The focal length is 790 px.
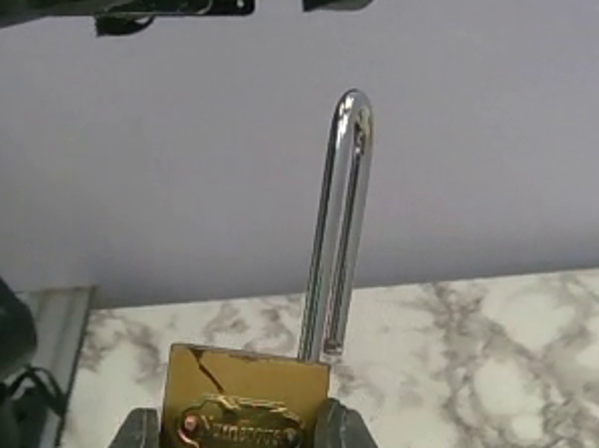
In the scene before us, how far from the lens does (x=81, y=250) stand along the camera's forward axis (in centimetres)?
80.0

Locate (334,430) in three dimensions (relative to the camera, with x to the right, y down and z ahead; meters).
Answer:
(0.006, 0.034, 0.128)

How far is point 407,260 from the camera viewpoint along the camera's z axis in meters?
0.838

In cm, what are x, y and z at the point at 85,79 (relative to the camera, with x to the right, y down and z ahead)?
(-19.6, -13.1, 74.1)

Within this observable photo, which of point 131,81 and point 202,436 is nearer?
point 202,436

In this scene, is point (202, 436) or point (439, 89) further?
point (439, 89)

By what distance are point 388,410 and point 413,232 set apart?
0.264 metres

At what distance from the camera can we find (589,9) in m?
0.763

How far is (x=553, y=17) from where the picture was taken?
2.501 ft

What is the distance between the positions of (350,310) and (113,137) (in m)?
0.279

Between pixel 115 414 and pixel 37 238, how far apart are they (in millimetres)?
254

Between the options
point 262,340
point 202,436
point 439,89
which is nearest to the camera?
point 202,436

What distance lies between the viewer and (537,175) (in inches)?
32.24

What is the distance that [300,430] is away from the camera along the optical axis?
0.135 metres

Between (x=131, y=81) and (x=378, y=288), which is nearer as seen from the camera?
(x=131, y=81)

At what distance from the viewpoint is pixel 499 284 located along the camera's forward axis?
801 mm

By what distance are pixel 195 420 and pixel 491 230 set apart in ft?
2.415

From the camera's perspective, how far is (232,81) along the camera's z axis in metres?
0.755

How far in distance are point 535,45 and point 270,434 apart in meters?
0.716

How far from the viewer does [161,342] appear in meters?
0.714

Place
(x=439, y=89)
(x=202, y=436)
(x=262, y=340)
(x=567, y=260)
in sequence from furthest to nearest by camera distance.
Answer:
(x=567, y=260)
(x=439, y=89)
(x=262, y=340)
(x=202, y=436)

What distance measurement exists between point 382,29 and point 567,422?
15.20 inches

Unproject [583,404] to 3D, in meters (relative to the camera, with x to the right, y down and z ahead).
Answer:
(0.222, 0.141, 0.608)
